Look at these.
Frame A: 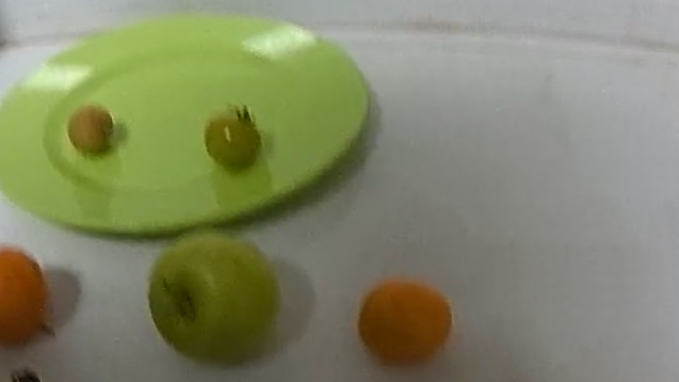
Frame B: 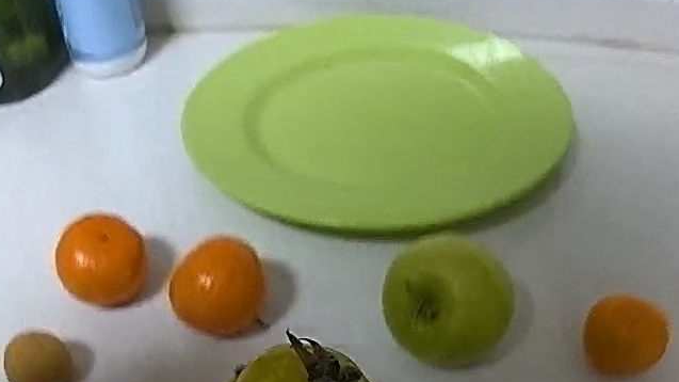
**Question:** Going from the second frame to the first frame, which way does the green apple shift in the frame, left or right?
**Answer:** left

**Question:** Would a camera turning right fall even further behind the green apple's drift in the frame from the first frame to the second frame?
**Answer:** no

